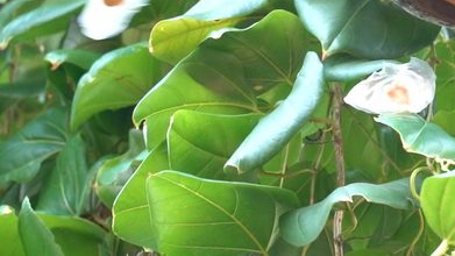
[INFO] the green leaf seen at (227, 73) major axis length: 0.5 feet
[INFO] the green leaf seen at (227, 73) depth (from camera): 5.7 feet
